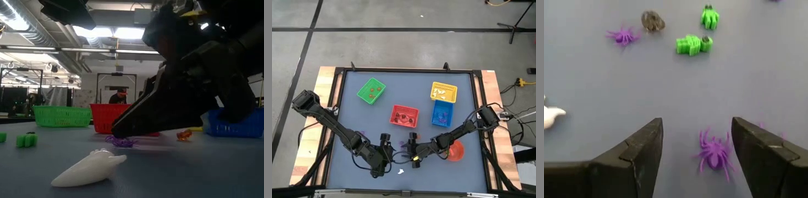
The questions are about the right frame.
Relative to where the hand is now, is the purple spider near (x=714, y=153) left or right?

right

